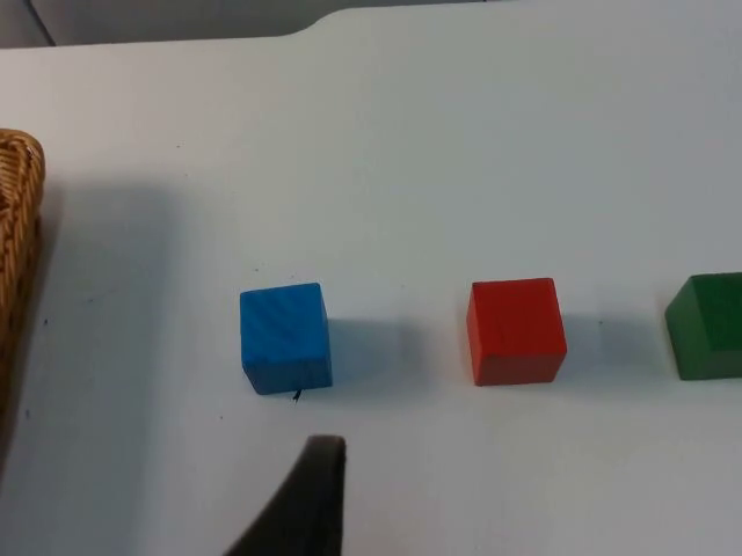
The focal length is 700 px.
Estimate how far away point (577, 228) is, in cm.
48.3
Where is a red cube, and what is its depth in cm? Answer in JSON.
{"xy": [516, 330], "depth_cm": 39.6}
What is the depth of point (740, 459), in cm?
40.5
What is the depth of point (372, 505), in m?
0.402
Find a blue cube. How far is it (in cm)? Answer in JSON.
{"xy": [285, 337], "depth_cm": 40.1}
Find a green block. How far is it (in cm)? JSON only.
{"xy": [707, 326], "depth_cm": 39.3}
